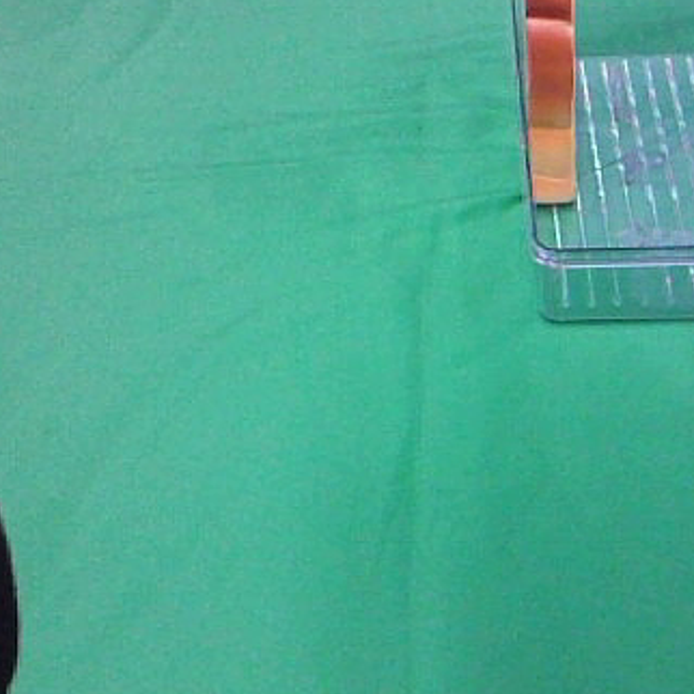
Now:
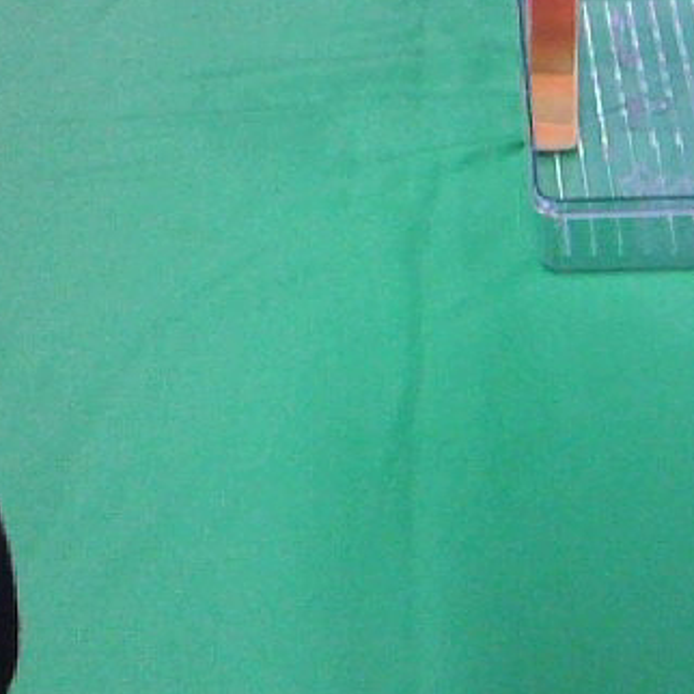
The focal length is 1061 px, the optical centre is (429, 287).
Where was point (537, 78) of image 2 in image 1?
[536, 132]
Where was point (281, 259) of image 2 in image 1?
[284, 309]
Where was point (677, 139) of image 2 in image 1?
[673, 192]
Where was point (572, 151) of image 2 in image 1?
[570, 204]
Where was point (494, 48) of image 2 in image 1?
[494, 104]
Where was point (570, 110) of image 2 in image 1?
[567, 164]
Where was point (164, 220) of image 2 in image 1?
[170, 270]
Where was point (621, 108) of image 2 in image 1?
[618, 163]
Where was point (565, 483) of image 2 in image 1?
[564, 532]
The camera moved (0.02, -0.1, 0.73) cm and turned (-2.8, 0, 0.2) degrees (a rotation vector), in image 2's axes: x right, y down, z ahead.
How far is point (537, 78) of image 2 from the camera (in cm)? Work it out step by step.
In image 1: (536, 132)
Lens distortion: small
Without the rotation = (536, 132) rotated by (2.8, 0, -0.2) degrees = (536, 78)
Shift in x = 536 − 537 = -1 px, too small to triangulate
Depth by eye ≈ 44.1 cm
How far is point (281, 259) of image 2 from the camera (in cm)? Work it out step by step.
In image 1: (284, 309)
Lens distortion: small
Without the rotation = (284, 309) rotated by (2.8, 0, -0.2) degrees = (284, 258)
Shift in x = 284 − 281 = 3 px, too small to triangulate
Depth by eye ≈ 45.0 cm
